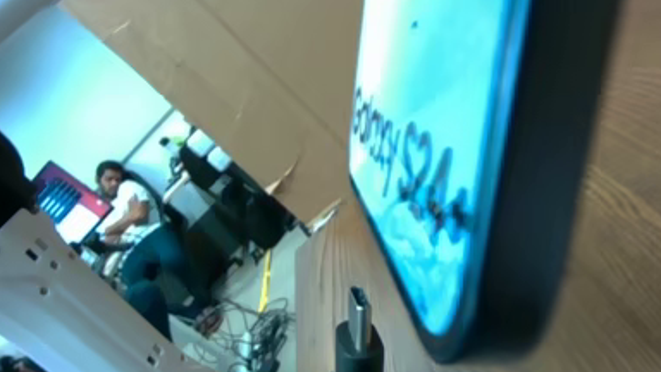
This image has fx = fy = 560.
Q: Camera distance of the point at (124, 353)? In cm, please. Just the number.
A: 42.4
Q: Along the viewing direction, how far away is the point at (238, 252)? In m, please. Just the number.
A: 3.641
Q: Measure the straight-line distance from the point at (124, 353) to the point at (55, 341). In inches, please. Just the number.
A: 1.9
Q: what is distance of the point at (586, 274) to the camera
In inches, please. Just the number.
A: 17.7
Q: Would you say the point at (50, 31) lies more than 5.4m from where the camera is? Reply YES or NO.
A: NO.
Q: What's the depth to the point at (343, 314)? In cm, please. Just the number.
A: 71.2
